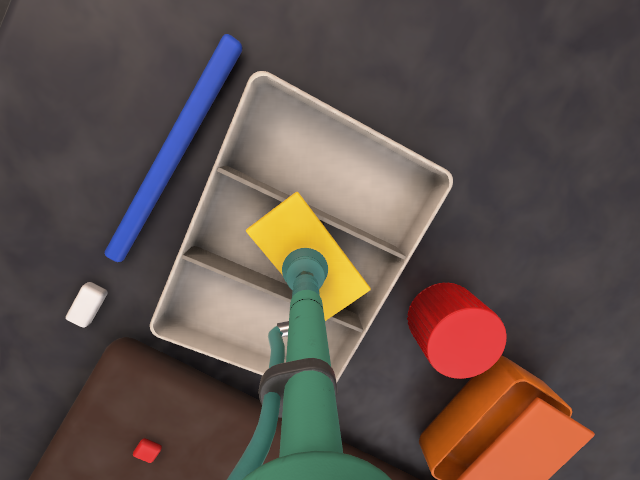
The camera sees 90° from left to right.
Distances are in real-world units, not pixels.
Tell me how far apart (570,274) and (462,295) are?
0.366 ft

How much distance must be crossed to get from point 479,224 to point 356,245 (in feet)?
0.333

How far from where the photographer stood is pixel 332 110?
0.664ft

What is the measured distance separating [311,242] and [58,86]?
19.7cm

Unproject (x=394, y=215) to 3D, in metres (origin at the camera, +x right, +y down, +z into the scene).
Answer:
(0.058, -0.019, 0.250)

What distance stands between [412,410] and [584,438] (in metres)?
0.131

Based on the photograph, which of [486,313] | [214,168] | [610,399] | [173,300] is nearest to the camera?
[214,168]

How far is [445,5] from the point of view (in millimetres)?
215

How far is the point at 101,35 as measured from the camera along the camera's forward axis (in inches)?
8.15

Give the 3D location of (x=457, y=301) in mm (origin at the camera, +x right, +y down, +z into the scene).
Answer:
(103, 46, 240)

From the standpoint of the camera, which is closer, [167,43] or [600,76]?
[167,43]

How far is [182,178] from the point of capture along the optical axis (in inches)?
9.23

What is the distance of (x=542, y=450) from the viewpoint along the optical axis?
0.830 ft

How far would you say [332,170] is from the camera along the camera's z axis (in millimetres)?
237

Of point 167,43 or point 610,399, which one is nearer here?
point 167,43

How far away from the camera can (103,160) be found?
0.228 metres

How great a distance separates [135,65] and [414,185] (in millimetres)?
210

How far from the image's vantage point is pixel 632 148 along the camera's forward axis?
251mm

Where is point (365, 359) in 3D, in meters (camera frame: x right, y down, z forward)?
(0.041, 0.107, 0.288)

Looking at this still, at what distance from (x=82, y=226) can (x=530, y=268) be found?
359mm

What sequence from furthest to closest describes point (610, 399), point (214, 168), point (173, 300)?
point (610, 399) > point (173, 300) > point (214, 168)

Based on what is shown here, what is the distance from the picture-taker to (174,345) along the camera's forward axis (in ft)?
0.889
